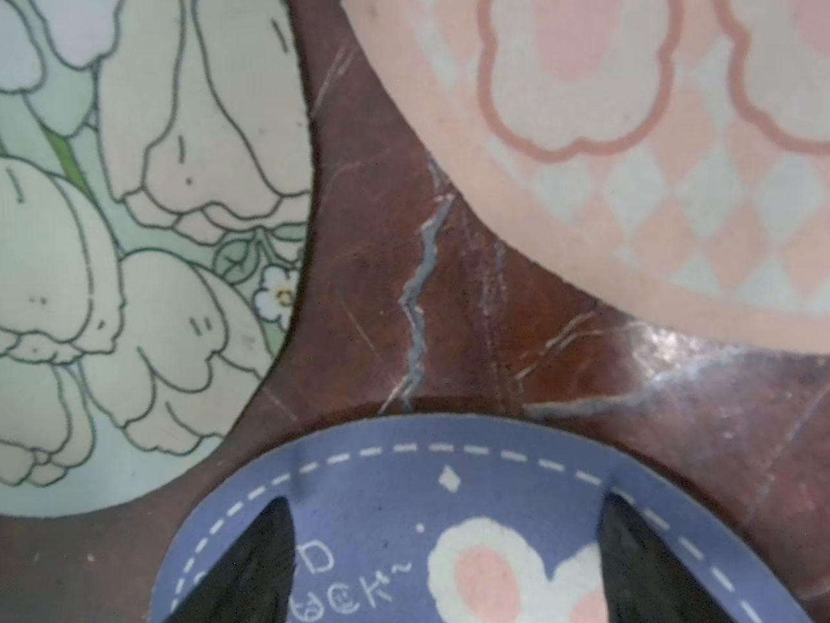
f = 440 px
Find the offset of the tulip coaster near <72, 152> from the fingertip point, expressed in the gripper frame. Roughly is fine.
8 centimeters to the left, then 7 centimeters up, then 3 centimeters forward.

